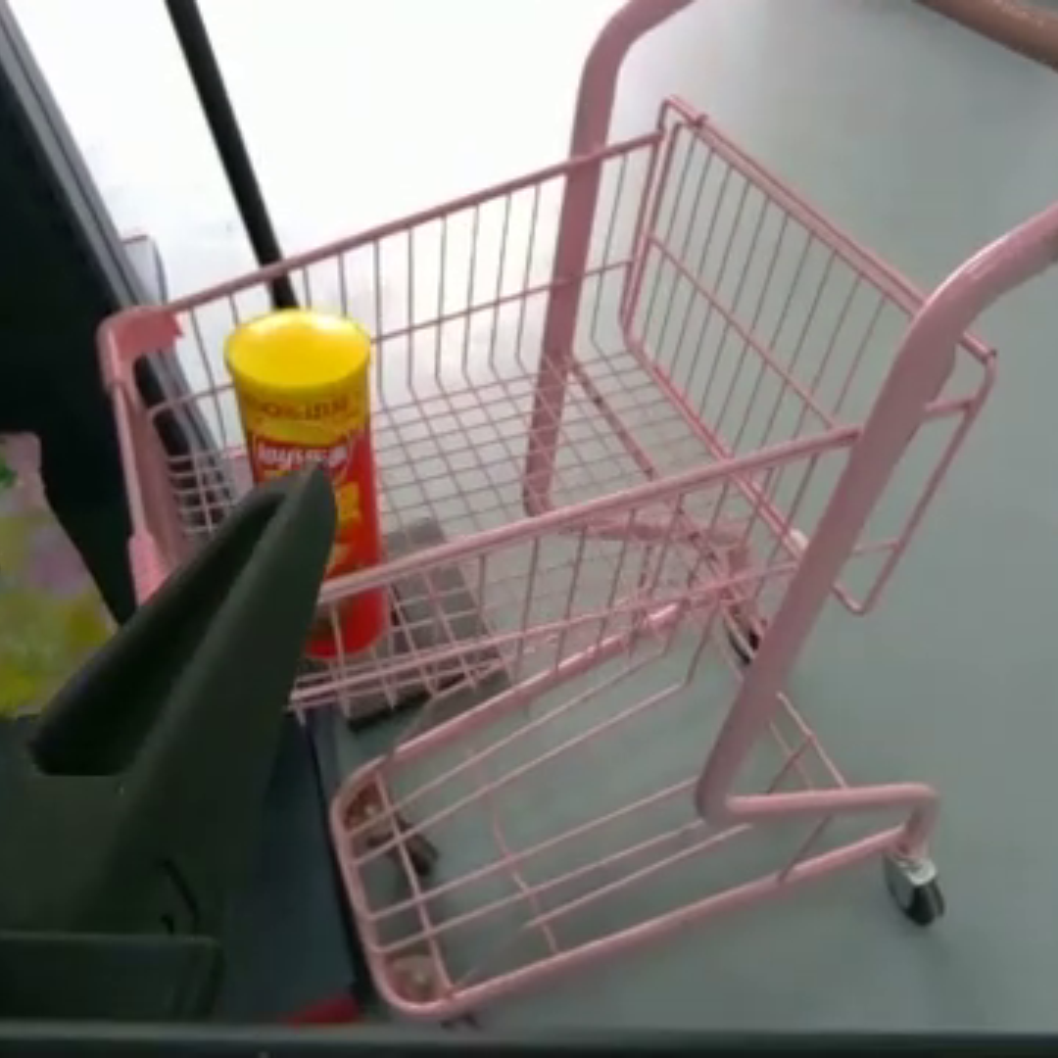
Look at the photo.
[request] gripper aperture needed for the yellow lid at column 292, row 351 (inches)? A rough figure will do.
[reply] Approximately 3in
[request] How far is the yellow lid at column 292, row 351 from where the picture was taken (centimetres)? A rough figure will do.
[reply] Approximately 48cm
